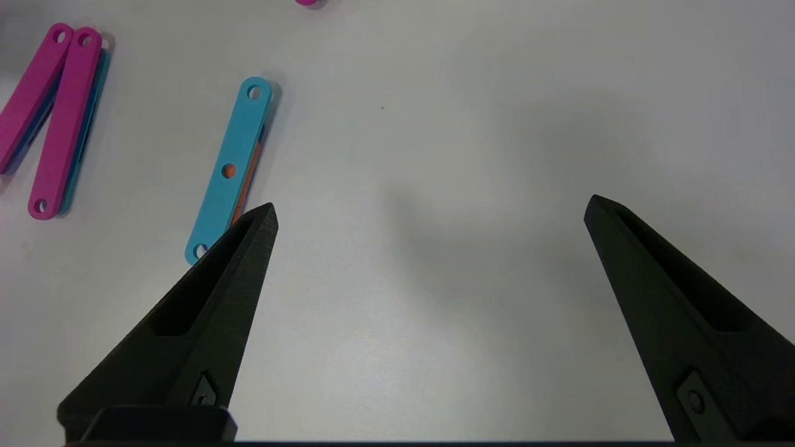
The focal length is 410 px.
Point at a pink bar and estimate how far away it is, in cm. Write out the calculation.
Position in the image: (51, 180)
Opposite edges: (41, 219), (90, 28)
Span in the image = sqrt((90 - 41)^2 + (219 - 28)^2) = 197 px
Physical span: about 12.7 cm
Depth = focal length * physical span / span in the image = 410 * 12.7 / 197 = 26.4 cm
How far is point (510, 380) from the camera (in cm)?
21.4
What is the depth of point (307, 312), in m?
0.23
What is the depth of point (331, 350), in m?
0.23
